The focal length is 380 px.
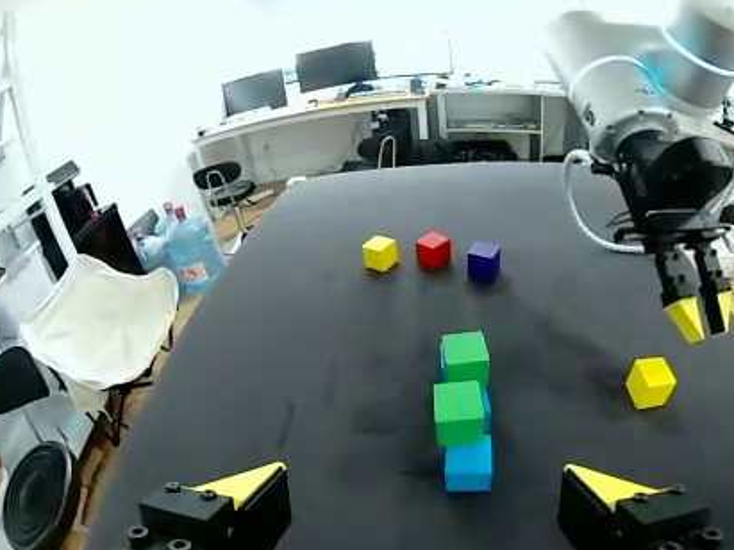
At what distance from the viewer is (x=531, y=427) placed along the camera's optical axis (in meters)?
0.251

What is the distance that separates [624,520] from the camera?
0.173 feet

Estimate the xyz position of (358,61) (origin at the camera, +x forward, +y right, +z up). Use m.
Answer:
(2.662, -0.129, 1.710)

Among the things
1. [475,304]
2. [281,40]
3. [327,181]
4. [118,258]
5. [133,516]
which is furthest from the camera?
[281,40]

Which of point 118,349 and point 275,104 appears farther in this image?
point 275,104

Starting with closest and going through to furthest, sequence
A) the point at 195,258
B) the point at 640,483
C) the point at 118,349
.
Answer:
the point at 640,483 → the point at 118,349 → the point at 195,258

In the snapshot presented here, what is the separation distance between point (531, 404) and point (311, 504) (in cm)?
19.0

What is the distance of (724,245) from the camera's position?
52.40 inches

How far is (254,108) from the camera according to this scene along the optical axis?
118.91 inches

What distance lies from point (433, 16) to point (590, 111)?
2918 mm

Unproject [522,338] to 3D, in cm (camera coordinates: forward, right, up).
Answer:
(33.1, 14.7, -5.8)

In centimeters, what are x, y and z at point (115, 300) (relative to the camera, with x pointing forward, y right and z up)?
(125.3, -100.9, -5.7)

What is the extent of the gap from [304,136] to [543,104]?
201.2cm

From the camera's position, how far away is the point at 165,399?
34.5cm

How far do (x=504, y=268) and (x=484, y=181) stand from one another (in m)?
0.306

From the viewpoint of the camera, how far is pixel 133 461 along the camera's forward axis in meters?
0.283

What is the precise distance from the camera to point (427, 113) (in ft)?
7.790

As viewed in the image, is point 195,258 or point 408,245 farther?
point 195,258

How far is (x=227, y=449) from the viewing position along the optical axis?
0.933 ft

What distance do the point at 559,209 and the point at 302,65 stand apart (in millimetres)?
2846

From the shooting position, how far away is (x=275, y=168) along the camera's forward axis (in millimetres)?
3395

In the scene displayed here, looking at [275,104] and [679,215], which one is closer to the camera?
[679,215]

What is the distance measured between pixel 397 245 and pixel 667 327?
35.5 centimetres
